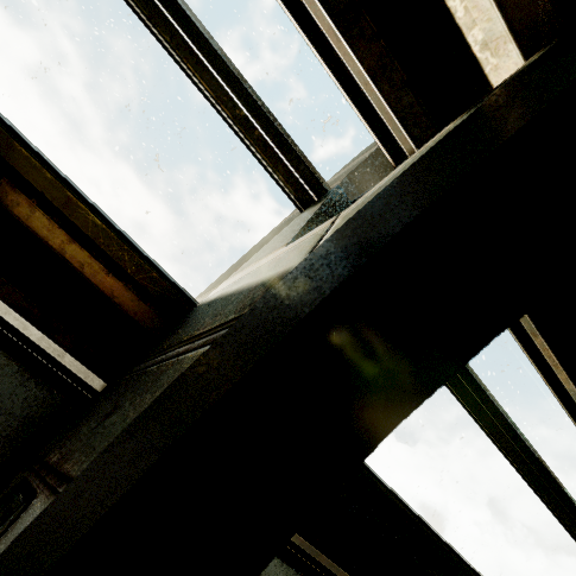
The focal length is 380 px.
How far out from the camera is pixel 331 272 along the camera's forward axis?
652mm

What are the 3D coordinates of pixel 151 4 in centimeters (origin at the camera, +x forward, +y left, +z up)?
(134, 44, 93)

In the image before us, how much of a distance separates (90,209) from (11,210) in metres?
0.27

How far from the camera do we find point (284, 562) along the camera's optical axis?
1.95 meters

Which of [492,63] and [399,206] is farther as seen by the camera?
[492,63]

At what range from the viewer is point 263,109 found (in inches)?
54.7

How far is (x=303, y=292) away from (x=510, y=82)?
0.60 meters

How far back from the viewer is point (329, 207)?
1.37 meters

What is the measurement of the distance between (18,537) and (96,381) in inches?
39.2

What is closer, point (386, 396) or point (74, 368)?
point (386, 396)

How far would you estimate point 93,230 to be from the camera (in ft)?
4.98

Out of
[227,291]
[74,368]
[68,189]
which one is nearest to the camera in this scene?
[227,291]

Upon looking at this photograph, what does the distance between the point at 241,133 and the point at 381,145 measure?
531 millimetres

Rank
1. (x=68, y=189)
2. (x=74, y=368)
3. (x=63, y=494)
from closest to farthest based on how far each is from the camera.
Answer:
1. (x=63, y=494)
2. (x=68, y=189)
3. (x=74, y=368)

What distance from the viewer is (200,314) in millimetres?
1373

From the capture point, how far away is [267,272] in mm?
1071

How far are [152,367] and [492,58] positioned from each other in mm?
1272

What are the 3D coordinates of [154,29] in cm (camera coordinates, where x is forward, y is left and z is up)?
(136, 44, 87)

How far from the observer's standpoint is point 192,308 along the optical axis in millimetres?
1618

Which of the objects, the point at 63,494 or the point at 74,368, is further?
the point at 74,368

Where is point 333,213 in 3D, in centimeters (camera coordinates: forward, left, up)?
(137, -17, 27)

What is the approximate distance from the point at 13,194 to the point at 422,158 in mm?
1440

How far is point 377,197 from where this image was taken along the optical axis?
31.5 inches
